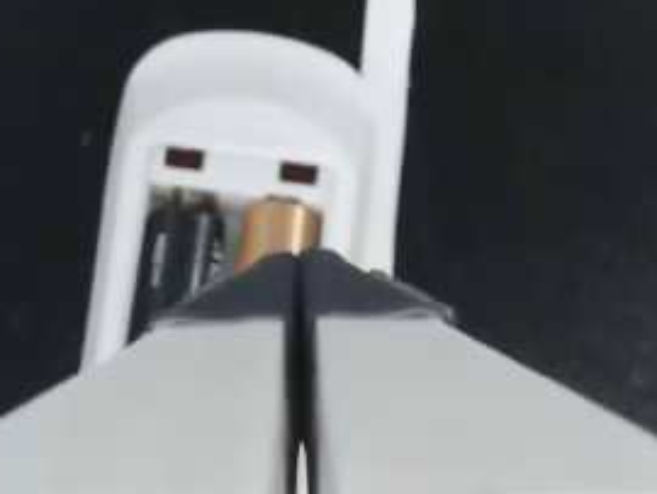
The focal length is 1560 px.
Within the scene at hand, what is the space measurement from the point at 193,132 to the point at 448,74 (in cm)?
5.7

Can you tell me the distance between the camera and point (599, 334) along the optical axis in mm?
291

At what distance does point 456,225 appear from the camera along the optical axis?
0.295 meters

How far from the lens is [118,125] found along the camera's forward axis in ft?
0.921

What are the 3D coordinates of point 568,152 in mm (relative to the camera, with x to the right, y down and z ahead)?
(46, -18, 301)

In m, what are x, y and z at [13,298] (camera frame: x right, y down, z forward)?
(-0.058, 0.009, 0.286)

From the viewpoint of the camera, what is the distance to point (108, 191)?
0.907 ft

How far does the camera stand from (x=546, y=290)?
0.292 m

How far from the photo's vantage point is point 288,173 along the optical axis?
0.275 meters

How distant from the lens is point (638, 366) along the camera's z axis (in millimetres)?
290

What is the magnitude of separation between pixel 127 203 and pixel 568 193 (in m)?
0.085

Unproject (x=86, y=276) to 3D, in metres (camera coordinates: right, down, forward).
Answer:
(-0.045, 0.005, 0.288)

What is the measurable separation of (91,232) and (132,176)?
0.022 m

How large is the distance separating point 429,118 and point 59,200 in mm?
72

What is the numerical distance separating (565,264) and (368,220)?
4.1 centimetres

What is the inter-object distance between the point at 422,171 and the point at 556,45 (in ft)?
0.126

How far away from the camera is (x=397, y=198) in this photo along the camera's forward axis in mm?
293

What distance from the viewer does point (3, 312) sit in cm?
28.5
